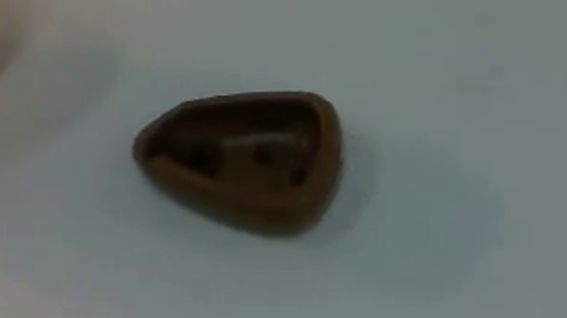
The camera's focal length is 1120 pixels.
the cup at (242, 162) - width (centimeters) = 9.1
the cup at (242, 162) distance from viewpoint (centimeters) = 52.1
